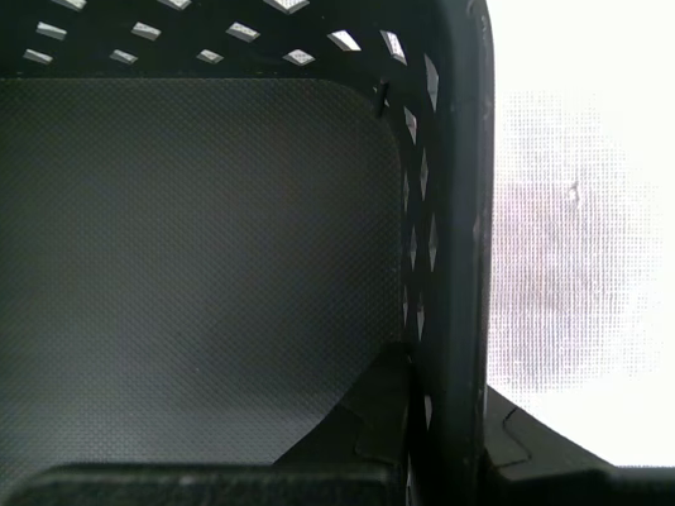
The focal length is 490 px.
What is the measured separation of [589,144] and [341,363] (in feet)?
0.26

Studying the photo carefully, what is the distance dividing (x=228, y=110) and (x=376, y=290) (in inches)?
2.15

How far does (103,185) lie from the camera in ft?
0.39

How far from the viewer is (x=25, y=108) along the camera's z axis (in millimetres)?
119

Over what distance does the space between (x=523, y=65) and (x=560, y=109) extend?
0.045 ft

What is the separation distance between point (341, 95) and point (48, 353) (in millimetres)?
92

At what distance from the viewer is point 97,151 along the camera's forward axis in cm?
11.9

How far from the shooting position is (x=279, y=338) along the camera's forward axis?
0.12 m

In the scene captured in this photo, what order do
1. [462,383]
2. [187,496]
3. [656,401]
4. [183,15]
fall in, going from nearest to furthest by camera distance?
[187,496], [462,383], [183,15], [656,401]

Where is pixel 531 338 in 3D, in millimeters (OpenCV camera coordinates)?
(47, 21, 116)

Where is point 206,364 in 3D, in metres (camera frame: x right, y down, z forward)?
(-0.031, 0.027, 0.117)

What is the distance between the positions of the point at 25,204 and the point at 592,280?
0.14 meters

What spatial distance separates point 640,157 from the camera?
0.12m

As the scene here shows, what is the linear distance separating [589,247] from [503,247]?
0.83 inches

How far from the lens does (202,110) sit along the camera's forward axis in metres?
0.12

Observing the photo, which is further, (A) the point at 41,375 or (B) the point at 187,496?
(A) the point at 41,375

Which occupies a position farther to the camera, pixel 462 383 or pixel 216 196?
pixel 216 196

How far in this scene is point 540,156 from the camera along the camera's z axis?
0.383ft

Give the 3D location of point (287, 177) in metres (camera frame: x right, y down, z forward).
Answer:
(-0.011, -0.018, 0.117)

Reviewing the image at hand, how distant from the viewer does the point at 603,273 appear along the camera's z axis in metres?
0.12

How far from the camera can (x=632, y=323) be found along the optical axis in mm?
114

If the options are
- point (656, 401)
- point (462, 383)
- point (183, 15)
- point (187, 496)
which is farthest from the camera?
point (656, 401)
